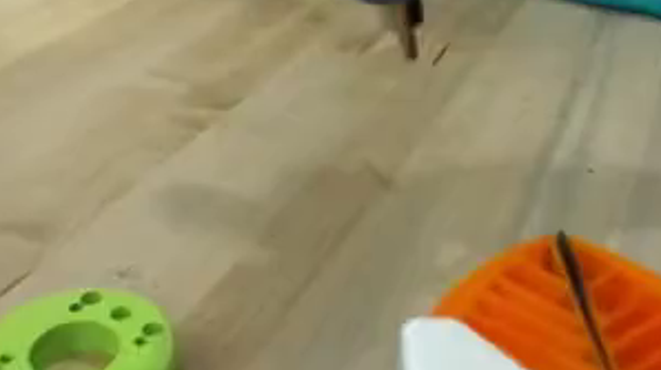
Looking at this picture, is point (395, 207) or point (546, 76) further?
point (546, 76)

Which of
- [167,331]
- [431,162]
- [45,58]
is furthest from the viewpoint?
[45,58]

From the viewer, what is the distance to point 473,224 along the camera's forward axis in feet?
1.581

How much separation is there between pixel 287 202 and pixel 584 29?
0.409 m

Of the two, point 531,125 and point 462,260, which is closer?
point 462,260

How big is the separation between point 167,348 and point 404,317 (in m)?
0.122

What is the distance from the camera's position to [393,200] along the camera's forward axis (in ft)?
1.644

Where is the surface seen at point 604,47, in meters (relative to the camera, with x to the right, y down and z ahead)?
(0.248, -0.124, 0.727)

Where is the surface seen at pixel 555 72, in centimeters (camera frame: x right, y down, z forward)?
(18.9, -9.5, 67.5)

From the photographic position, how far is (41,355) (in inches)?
14.22

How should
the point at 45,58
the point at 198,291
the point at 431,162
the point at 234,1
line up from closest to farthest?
the point at 198,291, the point at 431,162, the point at 45,58, the point at 234,1

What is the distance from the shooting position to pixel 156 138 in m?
0.550

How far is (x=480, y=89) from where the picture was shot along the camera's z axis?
2.094ft

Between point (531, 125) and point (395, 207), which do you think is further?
point (531, 125)

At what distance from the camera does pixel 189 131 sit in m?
0.561

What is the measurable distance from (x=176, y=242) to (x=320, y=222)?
0.275 ft

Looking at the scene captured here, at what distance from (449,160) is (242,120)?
0.488ft

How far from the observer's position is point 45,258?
1.437ft

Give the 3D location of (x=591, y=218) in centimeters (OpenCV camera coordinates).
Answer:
(16.2, 2.1, 49.5)

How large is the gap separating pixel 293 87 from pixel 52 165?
0.193 meters

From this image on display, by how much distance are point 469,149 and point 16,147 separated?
0.300 meters

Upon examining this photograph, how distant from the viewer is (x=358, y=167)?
0.532 m

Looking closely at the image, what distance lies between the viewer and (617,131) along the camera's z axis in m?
0.593
